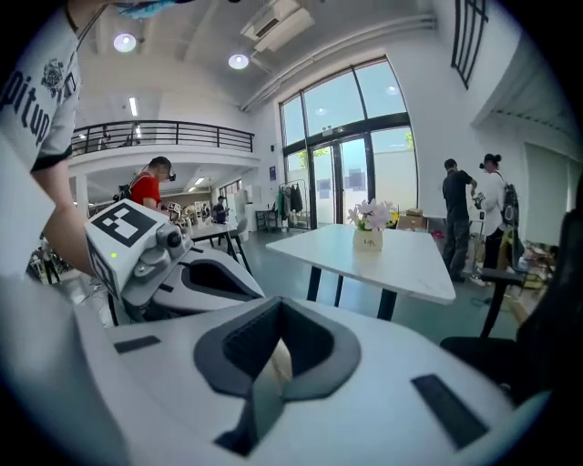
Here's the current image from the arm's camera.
Between the table at x=391, y=259 and the spot at pixel x=317, y=162, how far is it, in feet? A rough figure will do.
Around 12 feet.
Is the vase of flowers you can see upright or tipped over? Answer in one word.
Upright
Quick one: depth of the spot at pixel x=266, y=120, in feet? A rough figure will do.
Estimated at 12 feet.
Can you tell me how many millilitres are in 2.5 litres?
There are 2,500 millilitres in 2.5 litres.
Which of the spot at pixel x=317, y=162 or the table at x=391, y=259 is the shorter distance from the camera?
It's the table at x=391, y=259.
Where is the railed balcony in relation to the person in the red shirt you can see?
The railed balcony is above the person in the red shirt.
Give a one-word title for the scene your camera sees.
Workshop
So how far away from us is the spot at pixel x=247, y=185 in this picture, in feet? A rough figure will do.
The depth is 17 feet.
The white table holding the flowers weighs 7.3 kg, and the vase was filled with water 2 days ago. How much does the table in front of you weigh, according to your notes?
It weighs 7.3 kg.
